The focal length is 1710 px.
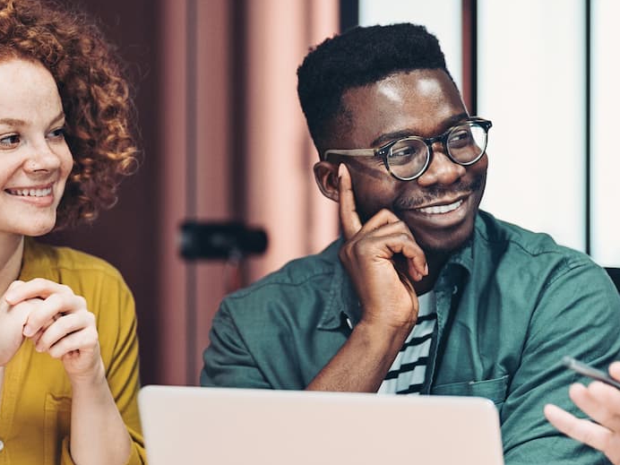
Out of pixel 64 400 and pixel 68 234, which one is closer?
pixel 64 400

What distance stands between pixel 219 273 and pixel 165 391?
245 cm

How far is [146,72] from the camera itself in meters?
4.23

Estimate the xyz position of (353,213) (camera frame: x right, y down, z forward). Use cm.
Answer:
(6, -3, 241)

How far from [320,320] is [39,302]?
48cm

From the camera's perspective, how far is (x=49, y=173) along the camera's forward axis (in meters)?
2.29

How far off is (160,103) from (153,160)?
0.14m

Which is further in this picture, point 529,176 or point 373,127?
point 529,176

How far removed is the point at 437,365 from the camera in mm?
2324

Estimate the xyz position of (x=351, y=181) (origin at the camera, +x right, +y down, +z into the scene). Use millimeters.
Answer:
(58, -71, 2412)

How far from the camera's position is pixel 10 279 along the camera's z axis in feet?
7.75

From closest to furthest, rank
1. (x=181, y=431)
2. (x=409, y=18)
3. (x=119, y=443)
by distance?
(x=181, y=431), (x=119, y=443), (x=409, y=18)

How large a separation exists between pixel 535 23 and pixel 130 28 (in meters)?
0.99

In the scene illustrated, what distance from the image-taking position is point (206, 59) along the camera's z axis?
4.13 meters

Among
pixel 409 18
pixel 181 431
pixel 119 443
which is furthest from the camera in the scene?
pixel 409 18

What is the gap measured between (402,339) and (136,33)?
213 centimetres

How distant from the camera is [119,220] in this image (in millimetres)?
4275

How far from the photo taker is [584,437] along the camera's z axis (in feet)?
5.69

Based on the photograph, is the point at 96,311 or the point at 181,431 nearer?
the point at 181,431

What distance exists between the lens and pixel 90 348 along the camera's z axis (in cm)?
211

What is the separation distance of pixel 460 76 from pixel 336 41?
4.55ft

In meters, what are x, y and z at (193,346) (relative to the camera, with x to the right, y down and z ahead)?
(-0.28, 0.27, 4.06)

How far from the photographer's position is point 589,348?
7.30ft
